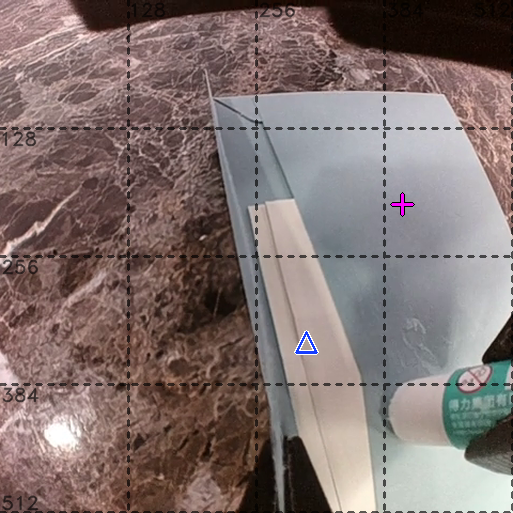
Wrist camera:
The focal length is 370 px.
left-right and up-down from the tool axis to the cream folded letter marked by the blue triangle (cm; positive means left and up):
(-0.7, 1.9)
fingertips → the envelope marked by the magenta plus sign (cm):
9.6
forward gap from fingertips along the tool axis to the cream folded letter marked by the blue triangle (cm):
2.7
